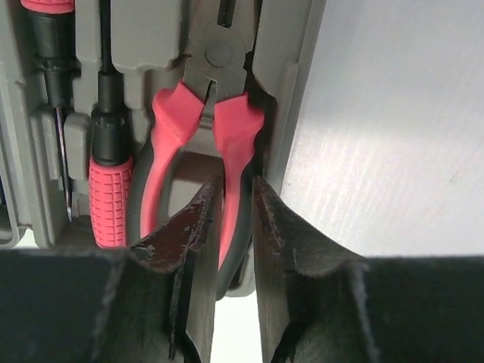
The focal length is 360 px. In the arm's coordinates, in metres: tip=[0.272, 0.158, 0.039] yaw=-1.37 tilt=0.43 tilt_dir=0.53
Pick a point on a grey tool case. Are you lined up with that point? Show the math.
Grey tool case: at (311, 12)
Going straight down, the gripper lands at: (235, 181)
Offset right in the picture ≈ 0.025 m
Offset up in the picture ≈ 0.065 m
Picture right, in the arm's axes = (cos(yaw), sin(yaw)) = (cos(-1.37), sin(-1.37)) = (0.199, -0.980)
Picture up, in the arm's axes = (-sin(yaw), cos(yaw)) = (0.980, 0.199)
Move = offset right · picture right + offset up · picture up = 0.025 · (0.199, -0.980) + 0.065 · (0.980, 0.199) = (0.069, -0.012) m
Goal = tip + move = (0.272, 0.158) + (0.069, -0.012) = (0.341, 0.146) m
Length of the move = √(0.069² + (-0.012)²) = 0.070 m
Lined up (within 0.02 m)? 0.070 ≥ 0.02, so no
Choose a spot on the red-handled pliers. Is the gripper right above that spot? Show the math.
Red-handled pliers: at (210, 58)
Going straight down, the gripper lands at: (235, 181)
Offset right in the picture ≈ -0.012 m
Offset up in the picture ≈ 0.048 m
Picture right, in the arm's axes = (cos(yaw), sin(yaw)) = (cos(-1.37), sin(-1.37)) = (0.199, -0.980)
Picture up, in the arm's axes = (-sin(yaw), cos(yaw)) = (0.980, 0.199)
Move = offset right · picture right + offset up · picture up = -0.012 · (0.199, -0.980) + 0.048 · (0.980, 0.199) = (0.045, 0.021) m
Goal = tip + move = (0.272, 0.158) + (0.045, 0.021) = (0.317, 0.179) m
Length of the move = √(0.045² + 0.021²) = 0.050 m
Lined up (within 0.02 m)? 0.050 ≥ 0.02, so no
